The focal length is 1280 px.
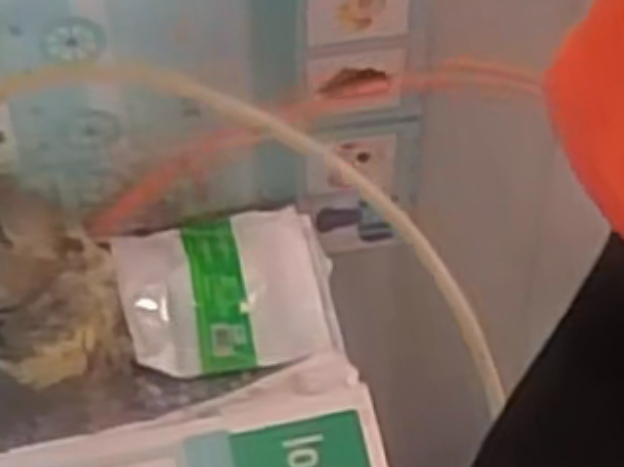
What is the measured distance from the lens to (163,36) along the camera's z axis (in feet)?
2.665

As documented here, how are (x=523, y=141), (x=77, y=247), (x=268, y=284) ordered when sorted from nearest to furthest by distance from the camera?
(x=77, y=247) < (x=268, y=284) < (x=523, y=141)

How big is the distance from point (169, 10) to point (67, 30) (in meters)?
0.063

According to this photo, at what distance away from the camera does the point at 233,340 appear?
0.888 meters

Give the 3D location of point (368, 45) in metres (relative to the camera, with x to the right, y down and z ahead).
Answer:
(0.038, -0.126, 0.857)

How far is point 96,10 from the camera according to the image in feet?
2.567

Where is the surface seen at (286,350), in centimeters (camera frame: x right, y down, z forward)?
(-1.8, 8.2, 88.6)

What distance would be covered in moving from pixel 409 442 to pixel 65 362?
1.274ft

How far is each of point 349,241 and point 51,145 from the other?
10.35 inches

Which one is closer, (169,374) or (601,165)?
(601,165)

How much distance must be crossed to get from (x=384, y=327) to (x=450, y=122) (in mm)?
208

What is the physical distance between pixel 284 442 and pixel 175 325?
12.0cm

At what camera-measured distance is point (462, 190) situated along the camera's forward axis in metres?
1.034

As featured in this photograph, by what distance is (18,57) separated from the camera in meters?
0.800

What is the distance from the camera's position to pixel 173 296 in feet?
2.975

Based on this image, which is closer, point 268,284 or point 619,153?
point 619,153

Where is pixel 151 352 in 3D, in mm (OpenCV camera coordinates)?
(-111, 82, 882)

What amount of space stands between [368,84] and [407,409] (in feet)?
1.137

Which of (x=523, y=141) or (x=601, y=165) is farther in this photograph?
(x=523, y=141)

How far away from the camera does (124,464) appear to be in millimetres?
834

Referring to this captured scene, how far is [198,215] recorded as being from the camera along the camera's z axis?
971 mm

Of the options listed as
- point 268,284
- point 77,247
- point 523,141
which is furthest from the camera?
point 523,141

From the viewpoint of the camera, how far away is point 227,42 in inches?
32.58
